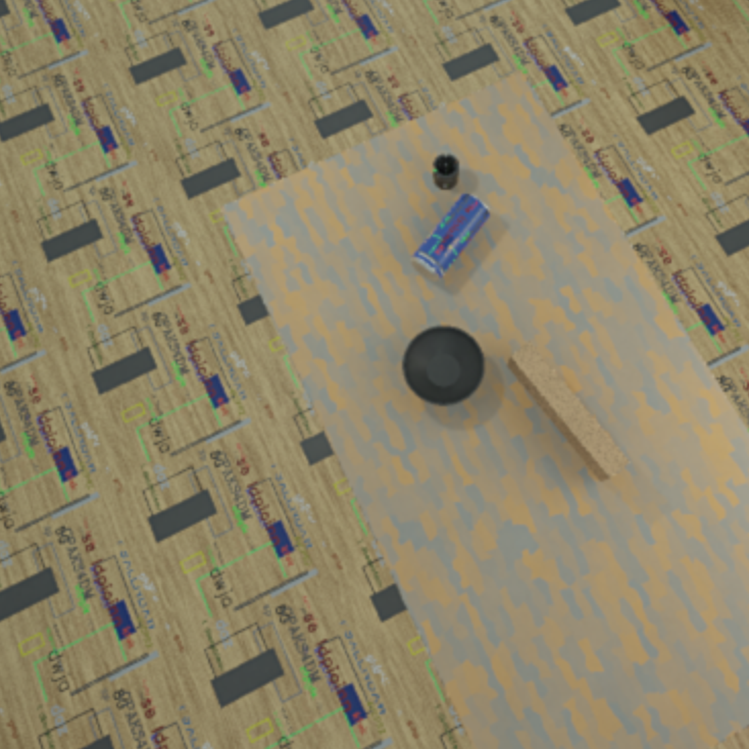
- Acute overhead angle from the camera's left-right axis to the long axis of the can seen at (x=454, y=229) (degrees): 52
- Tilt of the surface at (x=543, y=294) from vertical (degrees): 90
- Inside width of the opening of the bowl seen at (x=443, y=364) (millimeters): 109
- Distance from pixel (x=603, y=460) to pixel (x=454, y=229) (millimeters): 382
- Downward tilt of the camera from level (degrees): 76
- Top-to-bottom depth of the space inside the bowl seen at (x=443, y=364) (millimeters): 32
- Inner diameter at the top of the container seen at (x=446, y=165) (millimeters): 32
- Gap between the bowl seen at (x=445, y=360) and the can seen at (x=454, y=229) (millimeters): 73
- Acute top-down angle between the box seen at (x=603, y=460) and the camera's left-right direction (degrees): 54
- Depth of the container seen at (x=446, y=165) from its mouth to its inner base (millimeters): 37
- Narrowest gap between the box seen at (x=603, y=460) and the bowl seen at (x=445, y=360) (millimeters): 34
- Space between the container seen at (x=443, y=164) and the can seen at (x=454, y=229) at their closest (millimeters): 28
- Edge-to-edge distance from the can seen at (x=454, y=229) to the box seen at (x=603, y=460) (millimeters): 156
